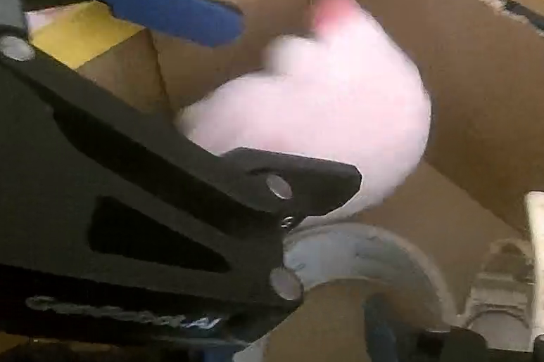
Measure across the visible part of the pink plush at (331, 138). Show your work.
True size ≈ 8.0 cm
Endpoints: (264, 57), (382, 199)
Size in the image = √((382 − 264)² + (199 − 57)²) = 185 px
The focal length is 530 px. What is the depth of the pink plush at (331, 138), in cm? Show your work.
Distance from the camera = focal length × true size ÷ size in the image = 530 × 8.0 ÷ 185 = 22.9 cm
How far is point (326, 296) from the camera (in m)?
0.23
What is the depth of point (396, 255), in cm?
21.1
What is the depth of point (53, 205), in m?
0.07
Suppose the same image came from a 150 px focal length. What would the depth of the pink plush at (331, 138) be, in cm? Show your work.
Distance from the camera = focal length × true size ÷ size in the image = 150 × 8.0 ÷ 185 = 6.5 cm
